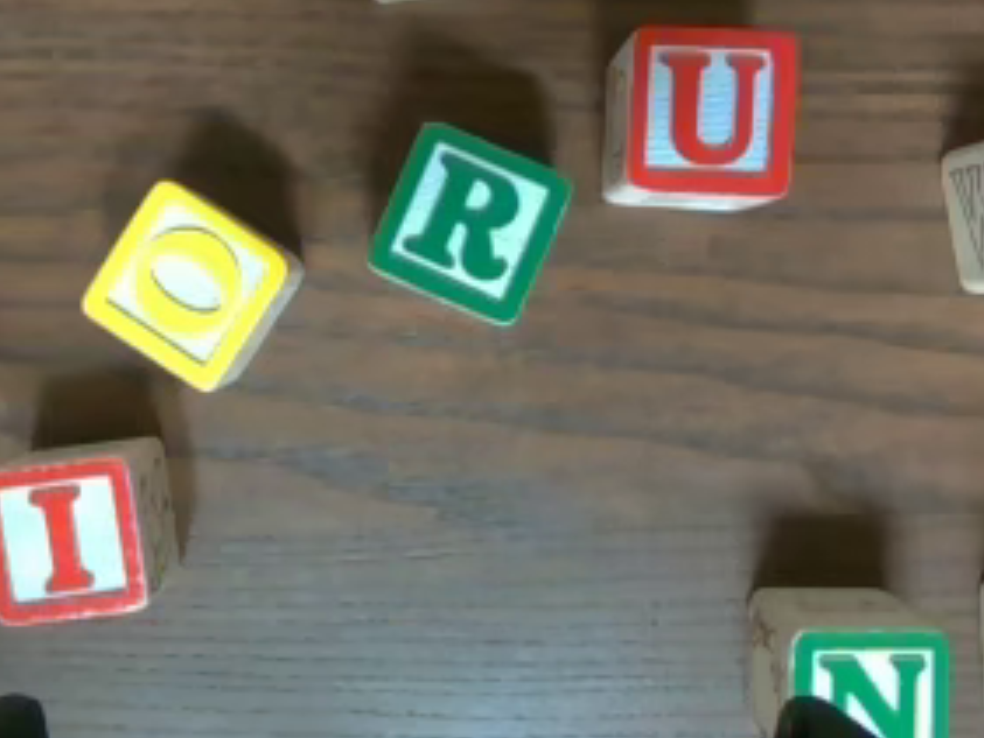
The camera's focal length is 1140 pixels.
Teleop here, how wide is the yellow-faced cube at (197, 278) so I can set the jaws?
Approx. 0.032 metres

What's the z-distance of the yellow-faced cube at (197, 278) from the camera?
Approx. 0.211 metres

